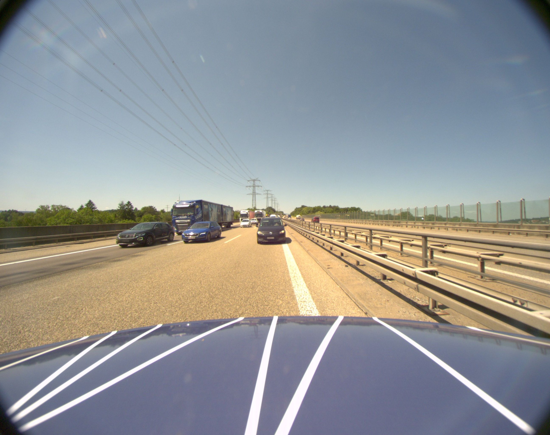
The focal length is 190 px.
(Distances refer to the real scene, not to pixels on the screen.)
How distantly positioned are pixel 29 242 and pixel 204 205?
43.6 ft

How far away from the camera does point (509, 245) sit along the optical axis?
12.8 meters

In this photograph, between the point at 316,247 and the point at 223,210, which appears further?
the point at 223,210

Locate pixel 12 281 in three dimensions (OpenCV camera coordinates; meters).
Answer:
(-8.06, 1.88, 5.90)

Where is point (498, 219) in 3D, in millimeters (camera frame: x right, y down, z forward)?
(23766, 32, 20588)

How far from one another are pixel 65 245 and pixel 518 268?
22919mm

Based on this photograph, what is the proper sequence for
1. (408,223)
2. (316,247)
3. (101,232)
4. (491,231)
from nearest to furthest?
1. (316,247)
2. (101,232)
3. (491,231)
4. (408,223)

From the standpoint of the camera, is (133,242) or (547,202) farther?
(547,202)

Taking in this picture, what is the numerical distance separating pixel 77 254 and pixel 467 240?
27015mm

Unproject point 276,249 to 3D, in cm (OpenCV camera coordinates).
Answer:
(1, 160, 1025)

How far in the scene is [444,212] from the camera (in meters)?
27.9

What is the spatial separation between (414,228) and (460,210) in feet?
21.2

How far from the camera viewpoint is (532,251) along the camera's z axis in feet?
33.8

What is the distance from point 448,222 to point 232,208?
113 ft

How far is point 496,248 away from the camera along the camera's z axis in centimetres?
1099

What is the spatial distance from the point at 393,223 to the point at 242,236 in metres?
34.2

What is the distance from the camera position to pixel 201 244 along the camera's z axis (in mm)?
13542

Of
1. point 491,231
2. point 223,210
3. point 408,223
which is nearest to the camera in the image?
point 491,231

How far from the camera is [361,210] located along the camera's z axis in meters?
54.6

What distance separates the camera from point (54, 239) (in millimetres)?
13635

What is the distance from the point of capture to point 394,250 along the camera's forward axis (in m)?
9.54

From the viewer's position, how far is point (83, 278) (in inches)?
233

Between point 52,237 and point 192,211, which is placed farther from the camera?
point 192,211
